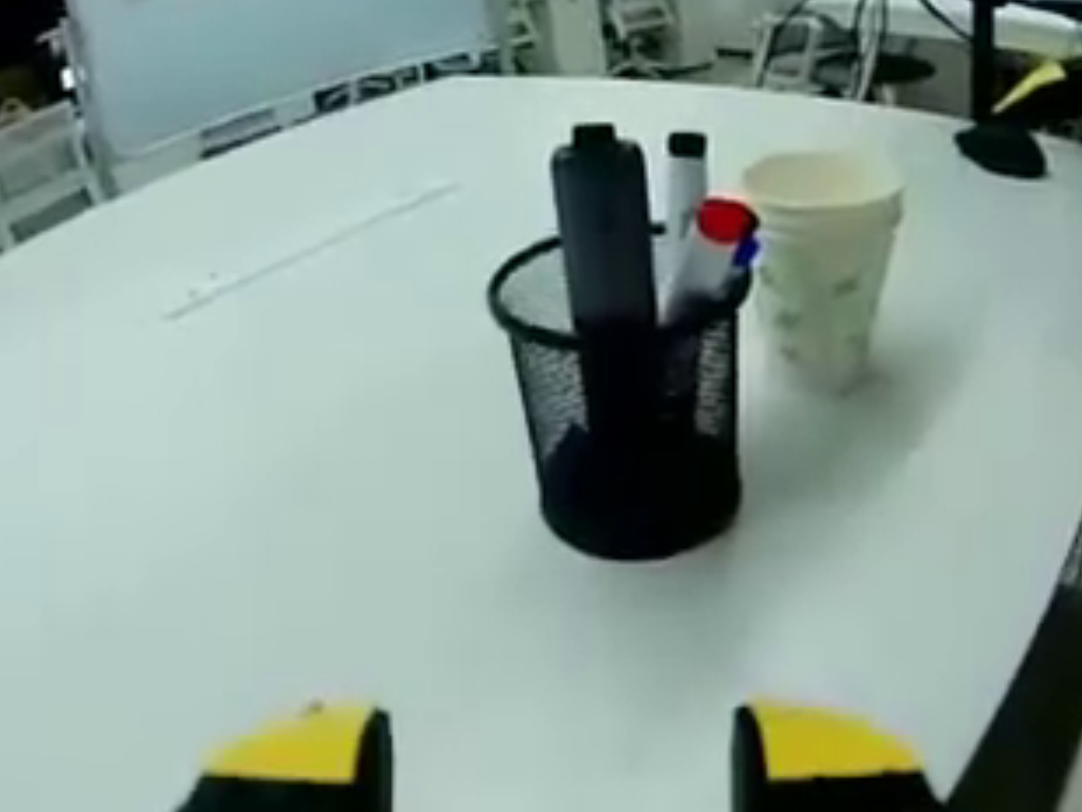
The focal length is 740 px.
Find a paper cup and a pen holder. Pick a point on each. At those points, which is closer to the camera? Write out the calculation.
Paper cup: at (824, 341), depth ≈ 31.4 cm
Pen holder: at (628, 414), depth ≈ 22.6 cm
Depths: 22.6 < 31.4
Closer: pen holder
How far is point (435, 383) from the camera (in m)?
0.387
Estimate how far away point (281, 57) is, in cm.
128.8
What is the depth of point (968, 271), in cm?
40.9
